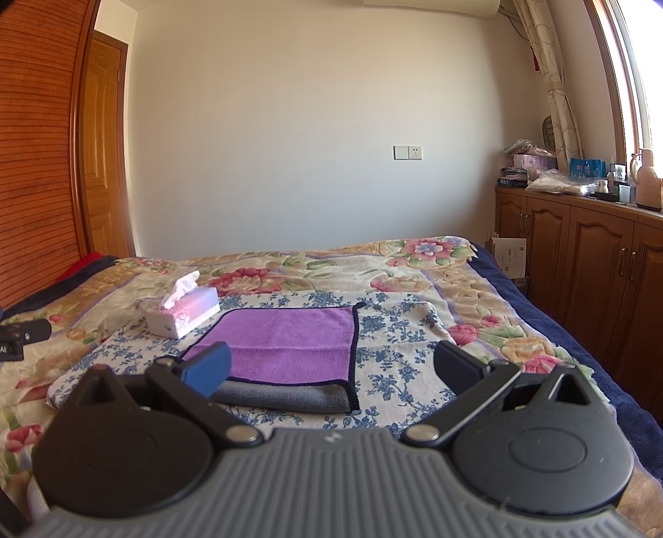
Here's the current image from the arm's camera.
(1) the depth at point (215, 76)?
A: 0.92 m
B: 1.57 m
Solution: B
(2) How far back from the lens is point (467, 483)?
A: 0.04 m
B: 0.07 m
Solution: A
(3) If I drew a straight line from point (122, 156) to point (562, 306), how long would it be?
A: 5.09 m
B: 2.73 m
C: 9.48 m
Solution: B
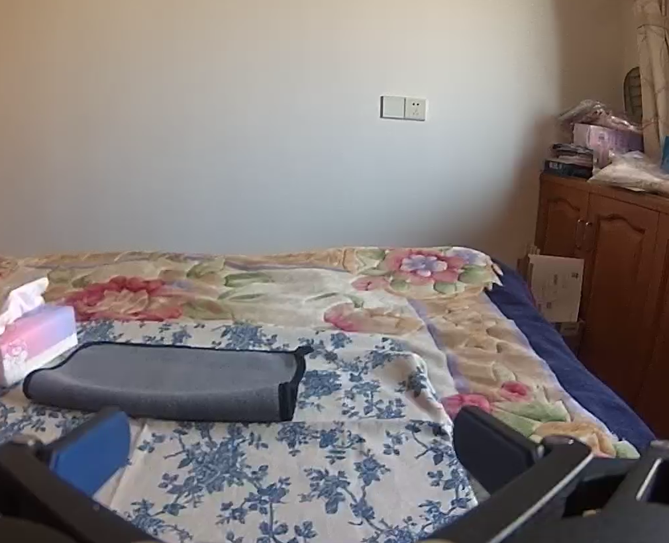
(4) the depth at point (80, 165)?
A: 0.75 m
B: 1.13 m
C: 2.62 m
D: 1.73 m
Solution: D
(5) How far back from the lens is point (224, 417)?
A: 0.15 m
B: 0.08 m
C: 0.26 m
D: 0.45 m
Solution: D
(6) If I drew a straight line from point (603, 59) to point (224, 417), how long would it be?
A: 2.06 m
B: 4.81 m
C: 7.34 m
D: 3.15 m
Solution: A
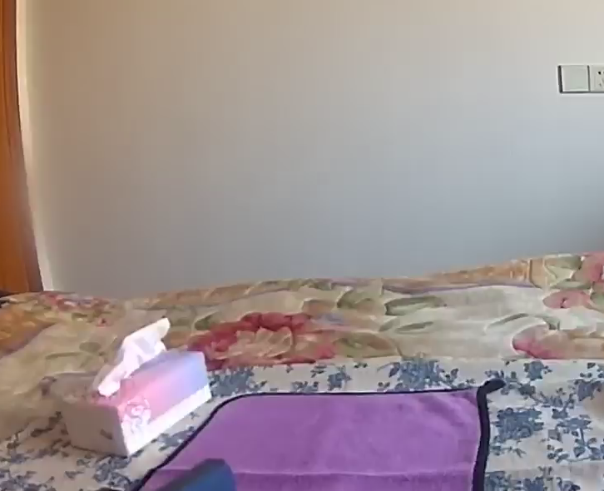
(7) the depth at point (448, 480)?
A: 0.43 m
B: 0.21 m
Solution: A
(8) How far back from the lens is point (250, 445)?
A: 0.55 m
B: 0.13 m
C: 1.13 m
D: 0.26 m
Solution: A
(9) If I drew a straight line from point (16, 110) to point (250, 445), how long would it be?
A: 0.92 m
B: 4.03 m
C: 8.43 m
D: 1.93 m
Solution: D
